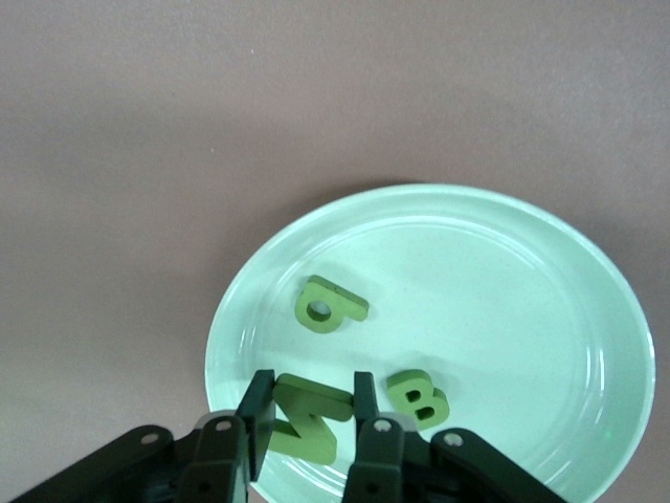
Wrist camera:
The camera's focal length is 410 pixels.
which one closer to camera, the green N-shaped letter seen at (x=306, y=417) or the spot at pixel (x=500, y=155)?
The green N-shaped letter seen at (x=306, y=417) is the nearer one.
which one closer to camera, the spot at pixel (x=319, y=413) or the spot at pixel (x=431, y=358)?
The spot at pixel (x=319, y=413) is the nearer one.
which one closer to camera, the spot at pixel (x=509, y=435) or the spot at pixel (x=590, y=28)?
The spot at pixel (x=590, y=28) is the nearer one.
